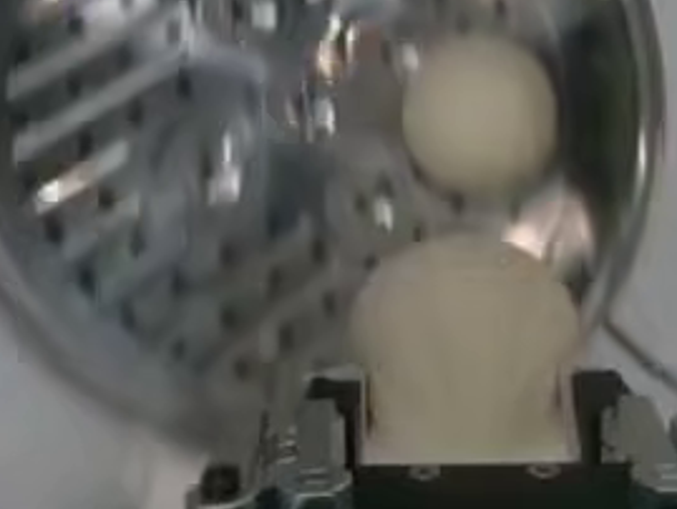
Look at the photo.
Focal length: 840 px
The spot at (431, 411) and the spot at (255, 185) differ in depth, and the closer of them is the spot at (431, 411).
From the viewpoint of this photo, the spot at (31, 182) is 35.7 cm away.
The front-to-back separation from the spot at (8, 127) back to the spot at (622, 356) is 21.3 cm.
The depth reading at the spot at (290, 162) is 38.3 cm.
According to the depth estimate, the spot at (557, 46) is 37.5 cm from the camera.
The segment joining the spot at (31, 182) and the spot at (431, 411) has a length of 21.5 cm.
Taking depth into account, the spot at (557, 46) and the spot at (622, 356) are 27.3 cm apart.
